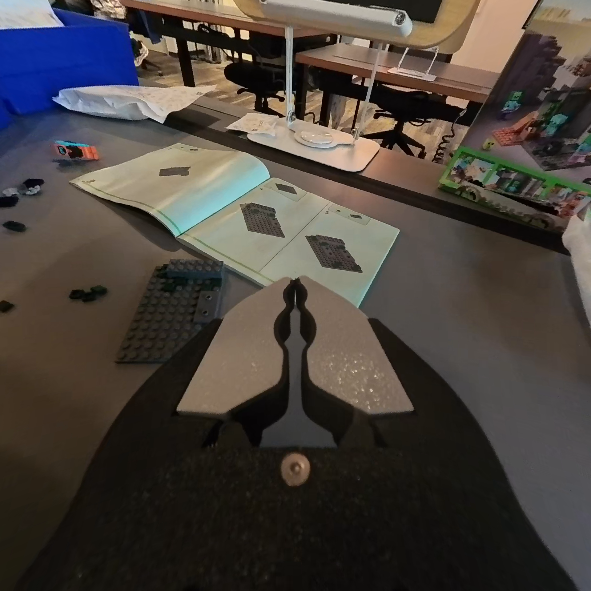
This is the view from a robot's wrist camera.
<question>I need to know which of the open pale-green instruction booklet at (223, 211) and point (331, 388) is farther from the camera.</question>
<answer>the open pale-green instruction booklet at (223, 211)</answer>
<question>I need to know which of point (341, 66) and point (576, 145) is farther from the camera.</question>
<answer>point (341, 66)</answer>
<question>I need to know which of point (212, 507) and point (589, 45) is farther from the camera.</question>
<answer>point (589, 45)</answer>
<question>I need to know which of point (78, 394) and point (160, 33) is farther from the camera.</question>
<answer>point (160, 33)</answer>
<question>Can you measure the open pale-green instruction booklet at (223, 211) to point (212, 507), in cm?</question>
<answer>approximately 29.9cm</answer>
